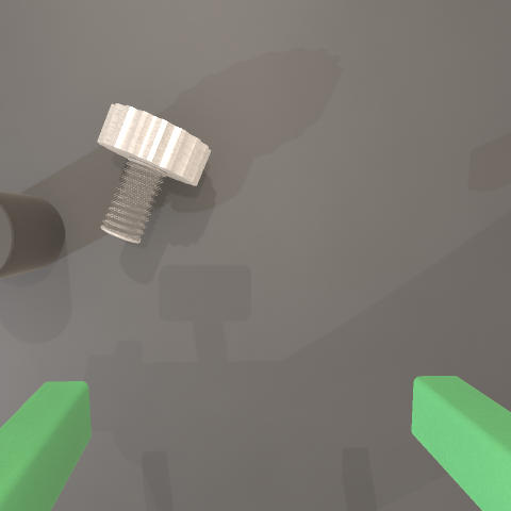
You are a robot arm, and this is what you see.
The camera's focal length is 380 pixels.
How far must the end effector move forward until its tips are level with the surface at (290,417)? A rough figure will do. Still 9 centimeters.
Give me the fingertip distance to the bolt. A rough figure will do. Close to 10 centimeters.
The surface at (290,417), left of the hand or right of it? From what I can see, right.
